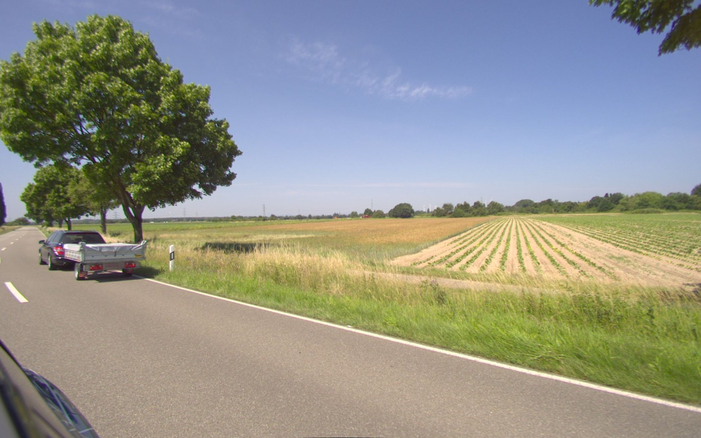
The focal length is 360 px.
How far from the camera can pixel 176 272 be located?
11.4 meters

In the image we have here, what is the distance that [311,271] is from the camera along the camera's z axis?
950 cm

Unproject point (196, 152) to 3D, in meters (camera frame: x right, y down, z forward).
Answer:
(-9.09, -3.89, 22.27)

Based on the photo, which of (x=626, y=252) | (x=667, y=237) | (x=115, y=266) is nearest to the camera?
(x=115, y=266)

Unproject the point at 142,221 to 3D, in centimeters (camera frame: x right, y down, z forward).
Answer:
(-1277, 23, 2291)

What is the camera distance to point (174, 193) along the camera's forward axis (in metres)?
18.5

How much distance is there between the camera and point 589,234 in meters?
40.3

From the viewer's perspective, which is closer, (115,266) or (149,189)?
(115,266)

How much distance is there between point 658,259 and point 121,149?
28563 mm

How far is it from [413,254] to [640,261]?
39.9 feet

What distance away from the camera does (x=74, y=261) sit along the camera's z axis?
11.4 metres

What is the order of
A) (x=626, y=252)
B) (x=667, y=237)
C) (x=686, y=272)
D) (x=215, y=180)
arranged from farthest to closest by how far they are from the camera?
(x=667, y=237)
(x=626, y=252)
(x=215, y=180)
(x=686, y=272)

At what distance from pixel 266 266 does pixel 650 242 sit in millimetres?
32498

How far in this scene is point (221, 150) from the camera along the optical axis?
20760 mm

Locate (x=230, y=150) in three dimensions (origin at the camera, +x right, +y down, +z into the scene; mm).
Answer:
(-7057, -4024, 22416)

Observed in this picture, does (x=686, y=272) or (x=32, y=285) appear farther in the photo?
(x=686, y=272)

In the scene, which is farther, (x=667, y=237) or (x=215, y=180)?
(x=667, y=237)

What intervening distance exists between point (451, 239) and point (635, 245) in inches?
628

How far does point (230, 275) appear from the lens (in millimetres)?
11267

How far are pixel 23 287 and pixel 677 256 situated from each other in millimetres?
28831

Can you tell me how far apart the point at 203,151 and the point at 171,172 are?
3.30 metres

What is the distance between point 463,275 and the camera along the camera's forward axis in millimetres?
13407

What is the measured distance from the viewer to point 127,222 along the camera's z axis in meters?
22.0
